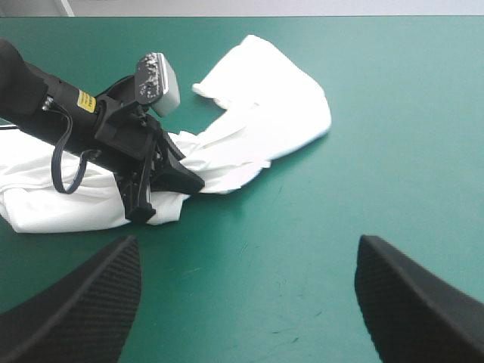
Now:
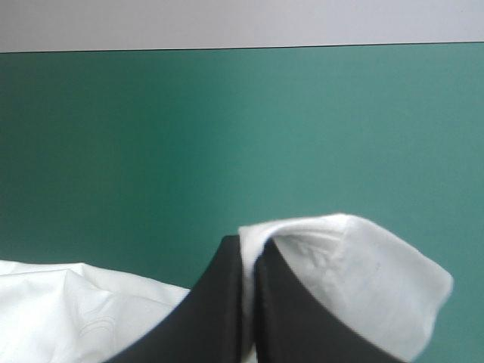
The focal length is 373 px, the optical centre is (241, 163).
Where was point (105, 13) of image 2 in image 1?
out of view
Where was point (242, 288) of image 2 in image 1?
on the gripper
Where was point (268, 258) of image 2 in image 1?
on the gripper
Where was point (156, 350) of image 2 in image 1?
on the gripper
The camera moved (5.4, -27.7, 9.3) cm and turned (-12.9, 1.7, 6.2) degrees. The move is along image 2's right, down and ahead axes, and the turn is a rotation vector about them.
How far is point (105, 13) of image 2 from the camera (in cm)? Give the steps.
Same point in image 1: out of view, so can't triangulate
Estimated depth ≈ 58.6 cm
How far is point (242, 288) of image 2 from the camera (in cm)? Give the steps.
Same point in image 1: it moves with the camera, so can't triangulate
Estimated depth ≈ 10.4 cm
